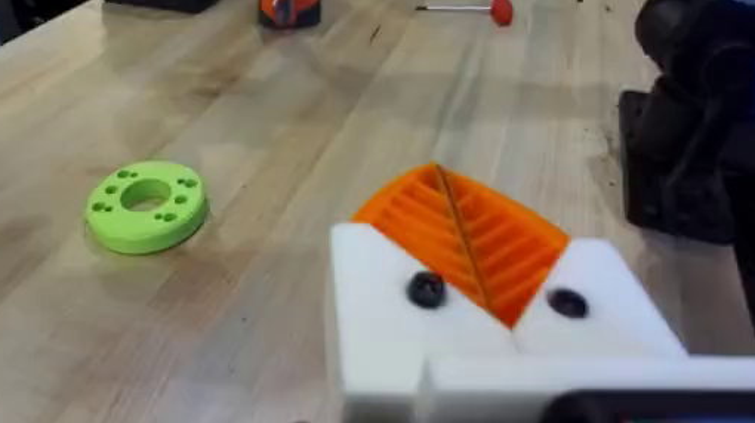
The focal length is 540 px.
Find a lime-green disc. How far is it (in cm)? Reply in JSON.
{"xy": [148, 207], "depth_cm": 42.1}
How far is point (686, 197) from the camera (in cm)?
40.5
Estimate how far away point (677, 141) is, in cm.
41.9
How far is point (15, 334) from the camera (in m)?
0.334
